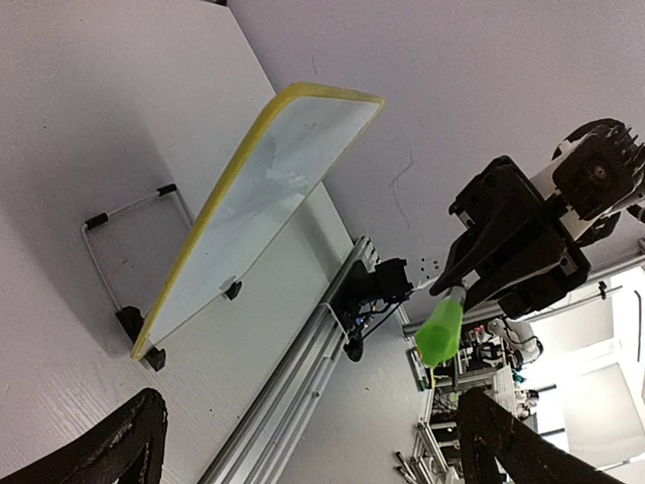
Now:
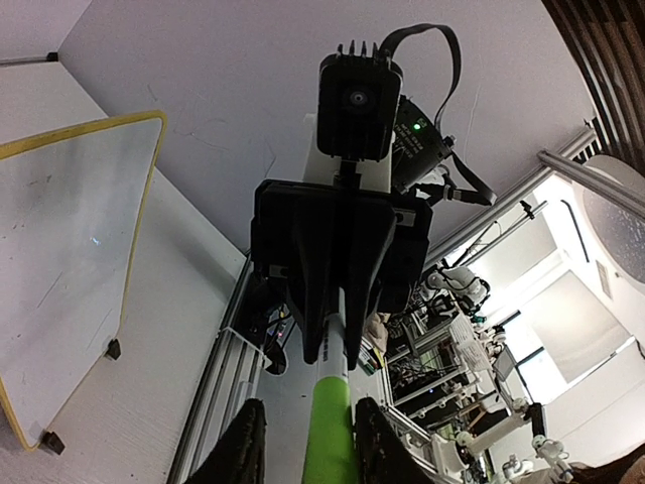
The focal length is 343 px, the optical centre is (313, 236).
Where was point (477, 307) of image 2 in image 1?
[521, 366]
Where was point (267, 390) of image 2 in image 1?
[341, 372]
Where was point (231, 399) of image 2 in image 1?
[312, 370]
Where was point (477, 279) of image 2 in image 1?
[534, 339]
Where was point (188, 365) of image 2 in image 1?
[286, 326]
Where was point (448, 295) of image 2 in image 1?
[499, 345]
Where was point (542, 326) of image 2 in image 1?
[571, 408]
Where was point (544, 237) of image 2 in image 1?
[606, 322]
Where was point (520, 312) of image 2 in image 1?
[556, 386]
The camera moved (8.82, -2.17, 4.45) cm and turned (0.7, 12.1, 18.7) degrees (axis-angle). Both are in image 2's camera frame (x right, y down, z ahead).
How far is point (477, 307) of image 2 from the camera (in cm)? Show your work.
Match in image 1: (521, 366)
Lens distortion: too large to triangulate
Depth ≈ 205.6 cm
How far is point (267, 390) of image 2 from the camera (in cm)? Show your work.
Match in image 1: (341, 372)
Lens distortion: too large to triangulate
Depth ≈ 57.4 cm
